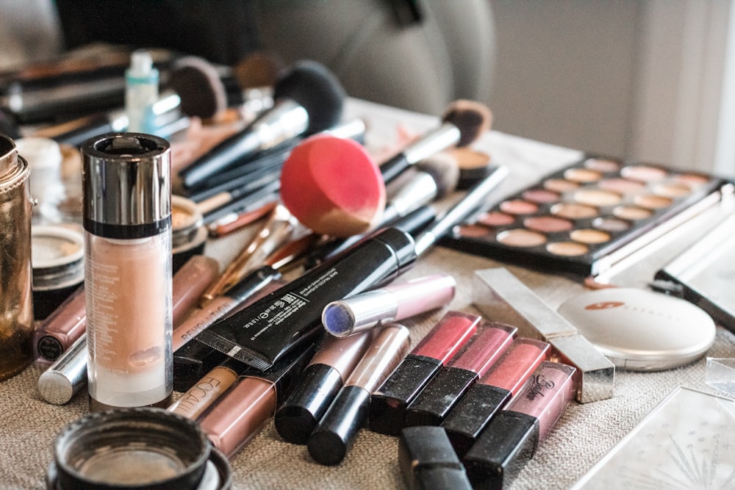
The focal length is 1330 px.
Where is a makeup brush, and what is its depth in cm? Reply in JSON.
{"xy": [279, 122], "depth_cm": 88.0}
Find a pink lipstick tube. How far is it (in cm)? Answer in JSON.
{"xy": [356, 397], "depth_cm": 58.9}
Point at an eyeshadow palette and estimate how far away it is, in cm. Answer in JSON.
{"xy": [588, 215], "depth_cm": 80.5}
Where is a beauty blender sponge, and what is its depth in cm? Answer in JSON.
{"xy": [333, 186], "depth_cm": 69.8}
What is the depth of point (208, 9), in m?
1.144
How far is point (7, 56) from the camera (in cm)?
105.6
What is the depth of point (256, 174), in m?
0.842
